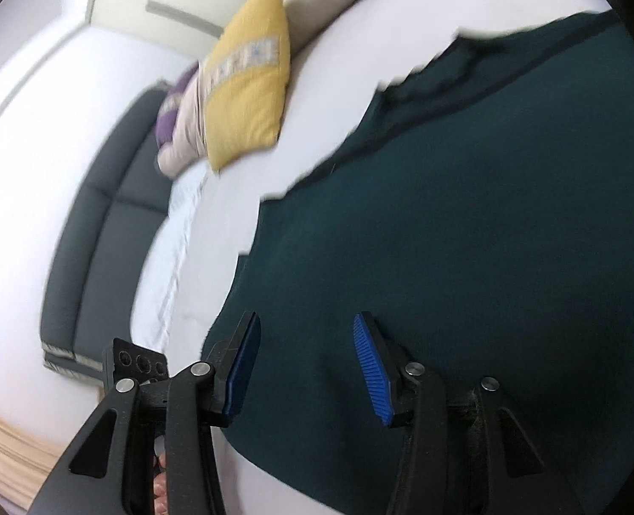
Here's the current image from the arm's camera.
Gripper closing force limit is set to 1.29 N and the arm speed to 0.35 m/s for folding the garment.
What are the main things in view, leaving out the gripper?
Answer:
Dark green garment, bed, cushions, grey headboard
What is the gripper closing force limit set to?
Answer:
The gripper closing force limit is set to 1.29 N.
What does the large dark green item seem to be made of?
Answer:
Soft fabric
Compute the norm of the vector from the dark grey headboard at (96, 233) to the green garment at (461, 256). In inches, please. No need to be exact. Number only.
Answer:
67
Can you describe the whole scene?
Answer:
A dark green garment lies spread out on a bed with a pale cover, seen at a tilted angle. Cushions, including a yellow one, rest near a dark grey headboard. The black jaws of a gripper with blue pads reach in from the bottom of the view.
